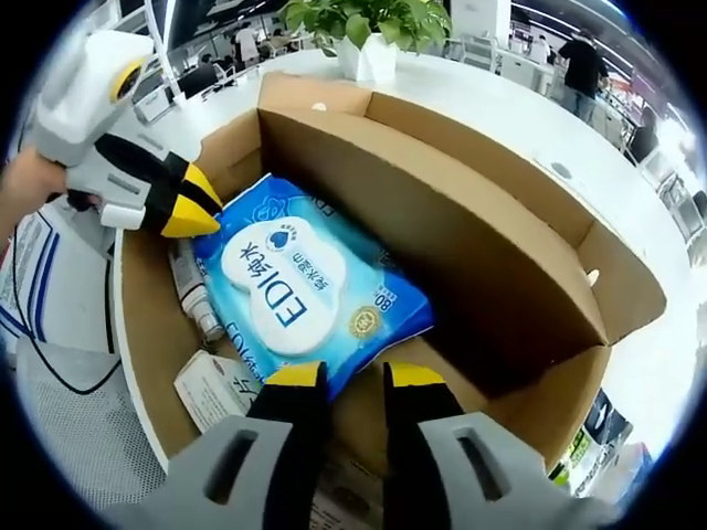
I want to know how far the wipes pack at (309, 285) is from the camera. 135 millimetres
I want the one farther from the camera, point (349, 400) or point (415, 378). point (349, 400)
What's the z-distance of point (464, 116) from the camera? 301 millimetres
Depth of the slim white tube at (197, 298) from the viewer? 141 millimetres
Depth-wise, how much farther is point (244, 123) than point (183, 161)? 33 millimetres
